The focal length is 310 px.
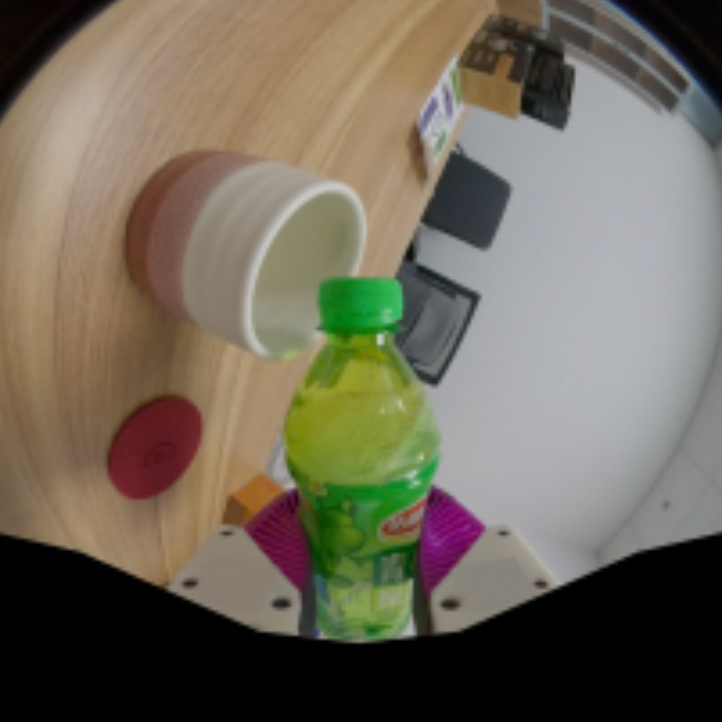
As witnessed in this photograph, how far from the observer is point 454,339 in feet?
4.035

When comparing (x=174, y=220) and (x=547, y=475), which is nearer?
(x=174, y=220)

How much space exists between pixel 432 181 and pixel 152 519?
55.7 centimetres

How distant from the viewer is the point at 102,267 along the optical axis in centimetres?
9.4

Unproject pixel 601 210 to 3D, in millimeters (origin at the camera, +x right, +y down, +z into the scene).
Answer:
(1243, -773, 1093)

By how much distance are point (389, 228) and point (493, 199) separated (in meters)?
1.036

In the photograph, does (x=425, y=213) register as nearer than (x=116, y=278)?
No

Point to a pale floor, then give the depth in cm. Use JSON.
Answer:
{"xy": [623, 353], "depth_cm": 120.6}

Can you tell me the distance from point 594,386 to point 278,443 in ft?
5.300

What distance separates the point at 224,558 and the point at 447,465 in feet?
5.734

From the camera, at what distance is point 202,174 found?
0.087 metres

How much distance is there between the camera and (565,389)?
136.3cm

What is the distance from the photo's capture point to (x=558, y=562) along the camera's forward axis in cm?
129.5

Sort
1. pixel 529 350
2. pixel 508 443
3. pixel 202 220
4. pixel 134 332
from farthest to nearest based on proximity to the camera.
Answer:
pixel 508 443, pixel 529 350, pixel 134 332, pixel 202 220

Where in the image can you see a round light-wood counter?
[102, 120]

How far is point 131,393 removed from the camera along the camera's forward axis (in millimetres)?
139

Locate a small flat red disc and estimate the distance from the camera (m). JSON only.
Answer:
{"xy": [156, 447], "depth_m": 0.171}

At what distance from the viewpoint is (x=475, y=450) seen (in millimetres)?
1587

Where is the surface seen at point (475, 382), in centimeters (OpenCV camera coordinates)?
(58.3, 11.0, 151.9)

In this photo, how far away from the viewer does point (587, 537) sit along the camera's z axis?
1.433m
